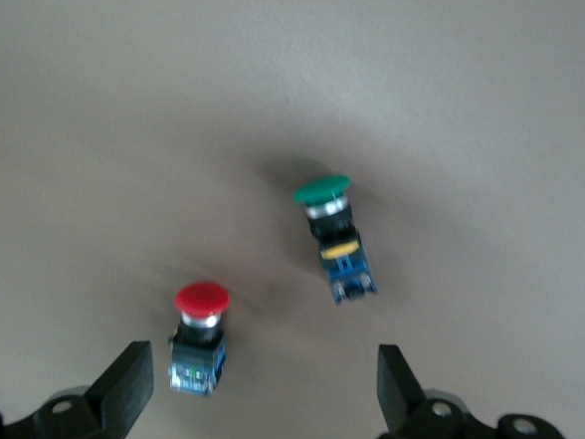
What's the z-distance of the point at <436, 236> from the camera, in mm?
About 269mm.
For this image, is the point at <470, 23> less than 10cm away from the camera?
no
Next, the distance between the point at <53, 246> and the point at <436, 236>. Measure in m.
Around 0.293m, point to point.
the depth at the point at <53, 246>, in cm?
It's about 30.4cm away.
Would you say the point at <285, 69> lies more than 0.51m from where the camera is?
no
